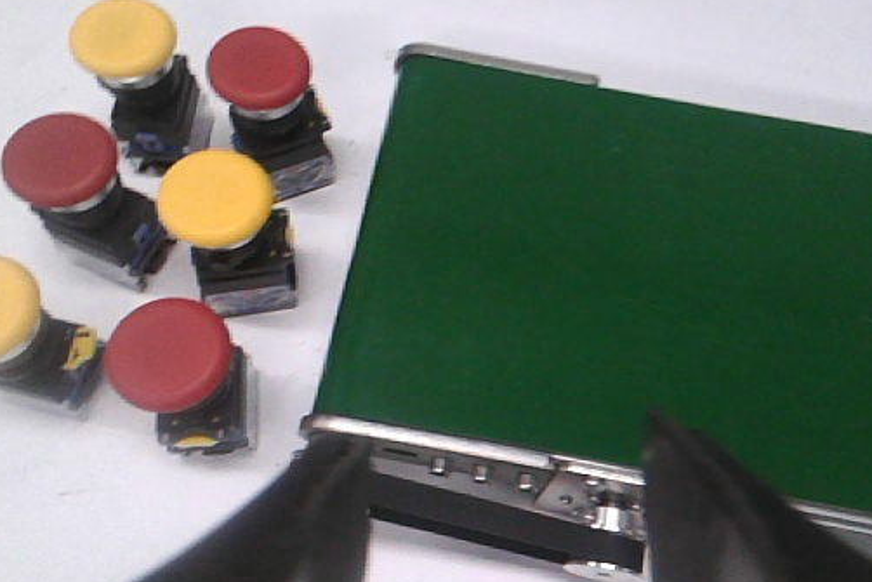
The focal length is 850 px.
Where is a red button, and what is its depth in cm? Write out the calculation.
Position in the image: (169, 353)
Opposite edges: (128, 314), (209, 395)
Span in the image = √((209 − 128)² + (395 − 314)²) = 115 px
True span ≈ 3.8 cm
Depth = focal length × true span ÷ span in the image = 850 × 3.8 ÷ 115 = 28.1 cm
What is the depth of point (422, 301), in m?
0.291
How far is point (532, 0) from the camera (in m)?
0.440
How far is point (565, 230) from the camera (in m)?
0.308
